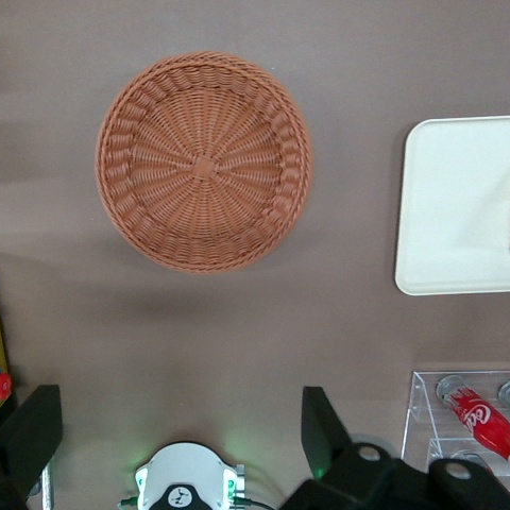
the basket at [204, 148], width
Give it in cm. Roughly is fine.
29
